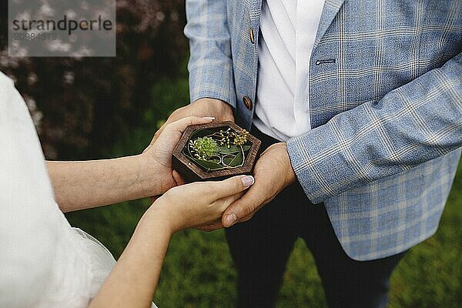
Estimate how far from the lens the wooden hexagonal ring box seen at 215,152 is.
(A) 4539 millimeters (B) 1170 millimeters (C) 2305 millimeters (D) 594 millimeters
B
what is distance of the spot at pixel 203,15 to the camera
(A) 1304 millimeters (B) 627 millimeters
A
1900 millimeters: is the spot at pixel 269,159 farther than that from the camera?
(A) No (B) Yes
A
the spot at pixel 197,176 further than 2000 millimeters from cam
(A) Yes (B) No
B
